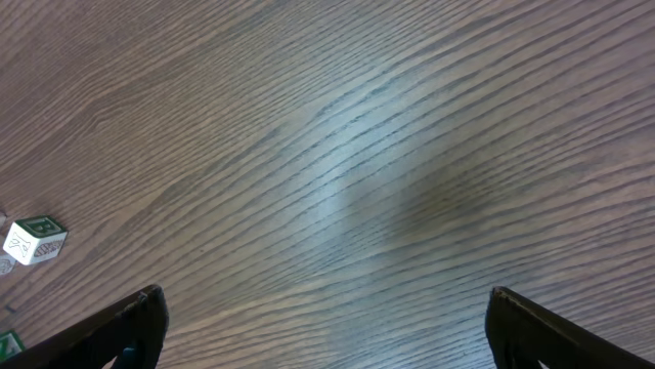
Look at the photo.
How far forward along the gripper's axis does the block at pixel (37, 235) sit relative to the gripper's fingertips in cm? Roughly is fine.
17 centimeters or so.

Align with the block at pixel (37, 235): left or right?
Left, judging by the image.

